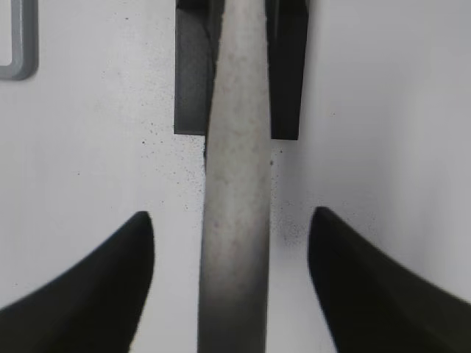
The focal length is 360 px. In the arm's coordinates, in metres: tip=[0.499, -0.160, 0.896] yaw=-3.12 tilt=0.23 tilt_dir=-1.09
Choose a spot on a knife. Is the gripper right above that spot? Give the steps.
Knife: pixel (235, 184)
Spot straight below the gripper: (233, 238)
Error right in the image ≈ 0.004 m
Error up in the image ≈ 0.026 m
Image right, in the arm's axes = (cos(yaw), sin(yaw)) = (cos(-3.12), sin(-3.12)) = (-1.000, -0.022)
Image up, in the arm's axes = (-sin(yaw), cos(yaw)) = (0.022, -1.000)
Move = error right · image right + error up · image up = 0.004 · (-1.000, -0.022) + 0.026 · (0.022, -1.000) = (-0.003, -0.026) m
New position = tip + move = (0.499, -0.160) + (-0.003, -0.026) = (0.496, -0.186) m
Length of the move = √((-0.003)² + (-0.026)²) = 0.026 m
Lined up (within 0.02 m)? 0.026 ≥ 0.02, so no
